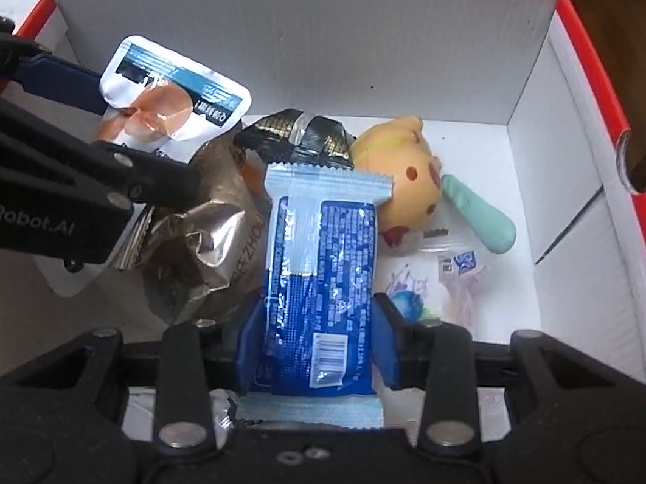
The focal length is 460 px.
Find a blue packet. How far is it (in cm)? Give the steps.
Pixel: (323, 209)
Endpoints: (266, 278), (372, 283)
Size in pixels = sqrt((372 - 266)^2 + (283 - 278)^2) = 106 px
Actual size ≈ 3.5 cm
Depth = focal length * actual size / size in pixels = 460 * 3.5 / 106 = 15.2 cm
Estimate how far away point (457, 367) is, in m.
0.076
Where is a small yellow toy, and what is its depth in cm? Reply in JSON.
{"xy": [394, 149], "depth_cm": 19.6}
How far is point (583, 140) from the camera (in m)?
0.176
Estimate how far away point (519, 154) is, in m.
0.258
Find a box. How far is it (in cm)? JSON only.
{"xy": [492, 58], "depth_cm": 23.3}
